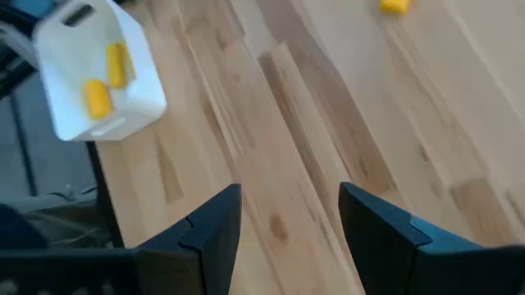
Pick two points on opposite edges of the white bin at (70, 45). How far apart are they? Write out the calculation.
True size ≈ 15.6 cm
Edge pixels: (43, 83), (151, 55)
Size in the image = √((151 − 43)² + (83 − 55)²) = 112 px
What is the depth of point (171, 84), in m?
0.41
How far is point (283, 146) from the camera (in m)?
0.34
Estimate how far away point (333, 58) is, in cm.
33.1
